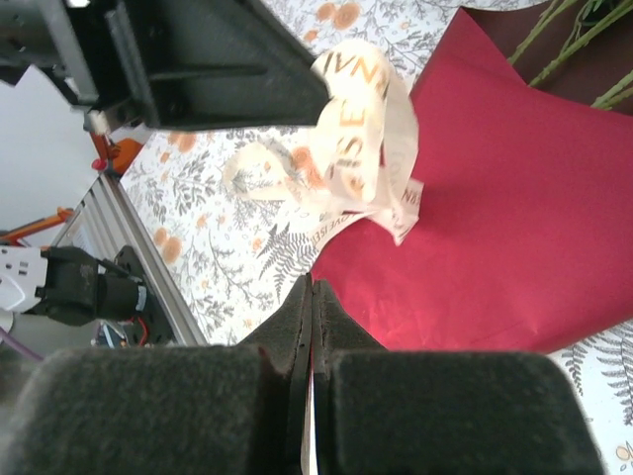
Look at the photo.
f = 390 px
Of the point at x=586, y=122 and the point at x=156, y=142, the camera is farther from the point at x=156, y=142.
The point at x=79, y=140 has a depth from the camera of 69.5 cm.
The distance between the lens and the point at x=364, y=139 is 14.8 cm.
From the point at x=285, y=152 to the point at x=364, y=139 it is 36.5 cm.
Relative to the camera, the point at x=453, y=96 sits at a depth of 33.1 cm.
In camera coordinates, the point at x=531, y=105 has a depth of 30.0 cm.
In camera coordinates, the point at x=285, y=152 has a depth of 50.1 cm.
